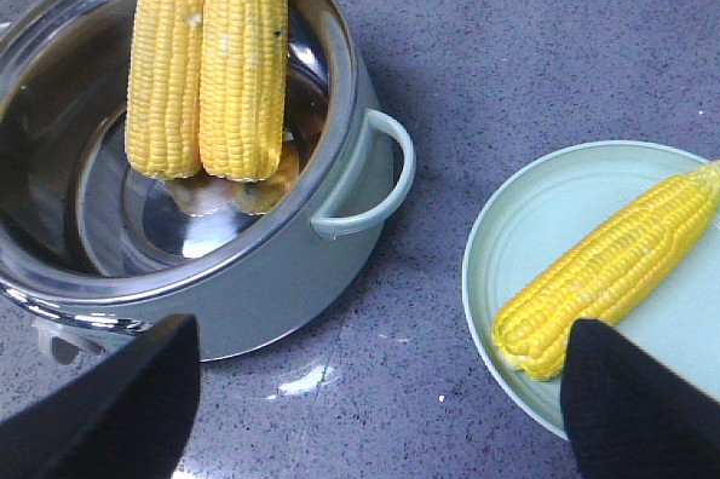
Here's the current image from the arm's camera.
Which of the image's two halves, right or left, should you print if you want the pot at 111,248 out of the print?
right

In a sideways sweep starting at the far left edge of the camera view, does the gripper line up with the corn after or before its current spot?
after

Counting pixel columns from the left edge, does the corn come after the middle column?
yes

